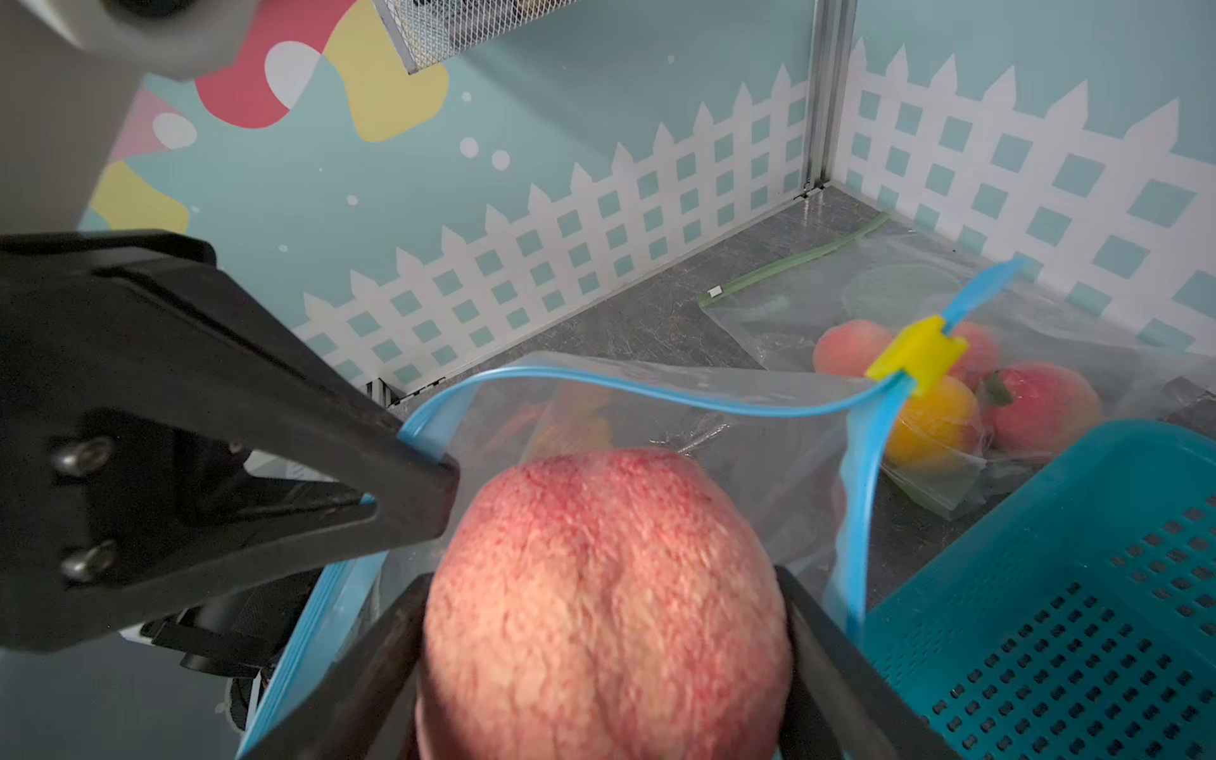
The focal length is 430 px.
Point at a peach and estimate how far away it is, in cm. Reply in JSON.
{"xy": [610, 642], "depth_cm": 6.5}
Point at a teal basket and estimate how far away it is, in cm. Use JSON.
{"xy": [1045, 642], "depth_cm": 27.6}
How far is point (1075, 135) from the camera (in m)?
0.383
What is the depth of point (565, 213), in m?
0.569
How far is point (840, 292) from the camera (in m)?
0.488
